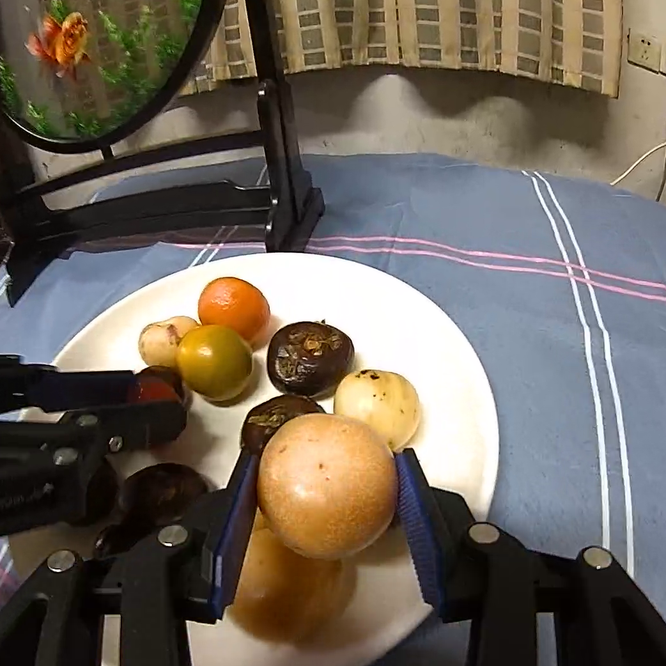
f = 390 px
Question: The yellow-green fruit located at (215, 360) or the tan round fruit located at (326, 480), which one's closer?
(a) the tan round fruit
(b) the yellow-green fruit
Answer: (a) the tan round fruit

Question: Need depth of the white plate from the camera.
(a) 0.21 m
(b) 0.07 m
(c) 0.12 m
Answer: (a) 0.21 m

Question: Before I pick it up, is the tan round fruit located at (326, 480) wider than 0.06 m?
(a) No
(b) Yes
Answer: (a) No

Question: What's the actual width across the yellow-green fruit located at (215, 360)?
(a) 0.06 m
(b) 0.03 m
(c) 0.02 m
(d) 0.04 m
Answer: (d) 0.04 m

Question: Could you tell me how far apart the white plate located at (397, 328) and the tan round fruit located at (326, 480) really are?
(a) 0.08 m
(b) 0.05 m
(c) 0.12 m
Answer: (c) 0.12 m

